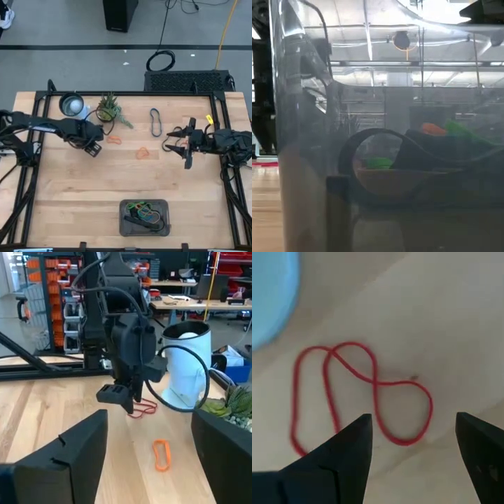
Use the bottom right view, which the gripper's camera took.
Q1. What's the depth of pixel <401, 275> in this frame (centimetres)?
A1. 12 centimeters

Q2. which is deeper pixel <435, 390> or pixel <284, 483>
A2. Pixel <435, 390>

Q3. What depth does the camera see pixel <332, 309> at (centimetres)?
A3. 13 centimeters

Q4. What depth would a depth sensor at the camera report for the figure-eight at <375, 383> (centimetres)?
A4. 13 centimeters

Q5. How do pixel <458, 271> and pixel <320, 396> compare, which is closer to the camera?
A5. Pixel <458, 271>

